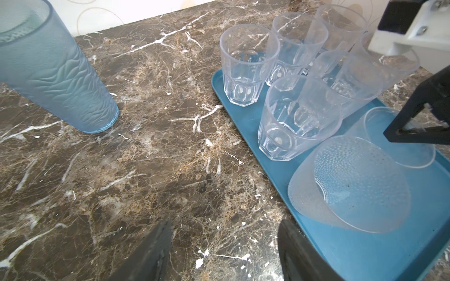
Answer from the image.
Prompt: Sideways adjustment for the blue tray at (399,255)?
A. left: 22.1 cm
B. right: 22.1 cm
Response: B

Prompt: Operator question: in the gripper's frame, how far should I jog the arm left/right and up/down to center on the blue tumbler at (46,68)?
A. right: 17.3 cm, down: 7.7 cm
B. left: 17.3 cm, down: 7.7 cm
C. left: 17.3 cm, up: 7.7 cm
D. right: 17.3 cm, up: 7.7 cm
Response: C

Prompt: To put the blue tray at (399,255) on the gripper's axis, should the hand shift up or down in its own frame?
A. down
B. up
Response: A

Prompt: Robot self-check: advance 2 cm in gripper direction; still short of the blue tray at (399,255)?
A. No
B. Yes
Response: B

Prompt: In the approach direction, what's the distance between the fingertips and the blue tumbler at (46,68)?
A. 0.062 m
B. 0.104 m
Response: B

